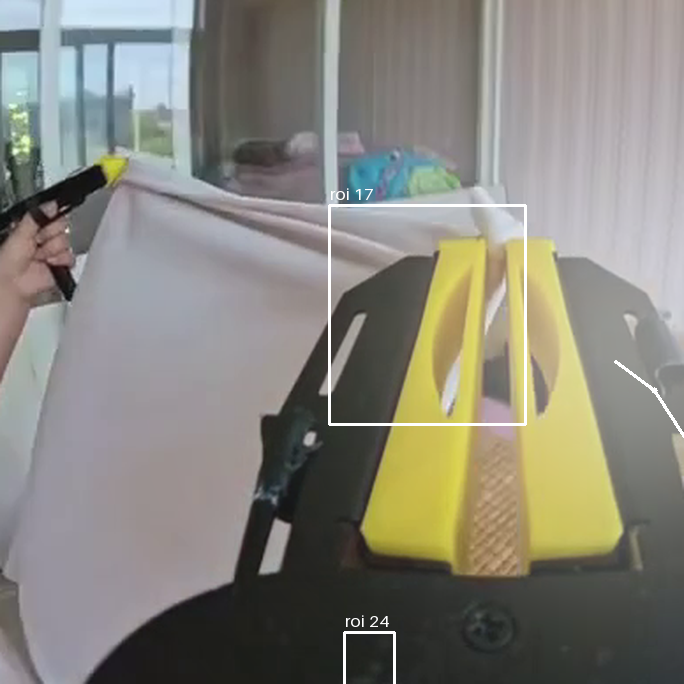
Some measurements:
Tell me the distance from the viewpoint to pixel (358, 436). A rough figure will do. approximately 8 cm
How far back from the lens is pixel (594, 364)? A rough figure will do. approximately 8 cm
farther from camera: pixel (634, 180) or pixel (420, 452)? pixel (634, 180)
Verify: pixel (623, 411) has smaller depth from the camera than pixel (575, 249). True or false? true
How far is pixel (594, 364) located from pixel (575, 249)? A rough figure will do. approximately 231 cm
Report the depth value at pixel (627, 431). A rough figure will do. approximately 7 cm
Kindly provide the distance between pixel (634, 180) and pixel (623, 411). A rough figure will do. approximately 218 cm
